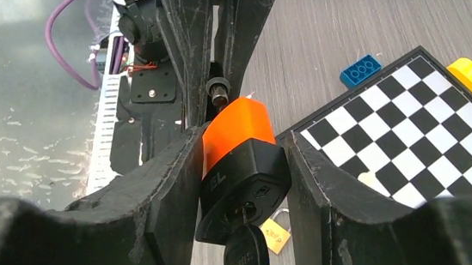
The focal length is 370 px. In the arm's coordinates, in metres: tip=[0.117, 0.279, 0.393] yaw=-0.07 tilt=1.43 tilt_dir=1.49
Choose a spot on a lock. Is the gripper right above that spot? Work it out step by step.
Lock: at (233, 144)
Where the gripper would land: (243, 134)
Error right in the picture ≈ -0.004 m
Error up in the picture ≈ -0.009 m
Picture right, in the arm's axes = (cos(yaw), sin(yaw)) = (cos(-0.07), sin(-0.07)) = (0.998, -0.070)
Picture up, in the arm's axes = (-sin(yaw), cos(yaw)) = (0.070, 0.998)
Move = error right · picture right + error up · picture up = -0.004 · (0.998, -0.070) + (-0.009) · (0.070, 0.998) = (-0.005, -0.009) m
Target = tip + move = (0.117, 0.279) + (-0.005, -0.009) = (0.112, 0.270) m
Distance to move = √((-0.005)² + (-0.009)²) = 0.010 m
Lined up (within 0.02 m)? 0.010 < 0.02, so yes
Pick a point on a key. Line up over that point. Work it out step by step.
Key: at (246, 263)
Where the gripper would land: (243, 134)
Error right in the picture ≈ 0.001 m
Error up in the picture ≈ -0.048 m
Picture right, in the arm's axes = (cos(yaw), sin(yaw)) = (cos(-0.07), sin(-0.07)) = (0.998, -0.070)
Picture up, in the arm's axes = (-sin(yaw), cos(yaw)) = (0.070, 0.998)
Move = error right · picture right + error up · picture up = 0.001 · (0.998, -0.070) + (-0.048) · (0.070, 0.998) = (-0.002, -0.048) m
Target = tip + move = (0.117, 0.279) + (-0.002, -0.048) = (0.115, 0.231) m
Distance to move = √((-0.002)² + (-0.048)²) = 0.048 m
Lined up to begin with (within 0.02 m)? 0.048 ≥ 0.02, so no
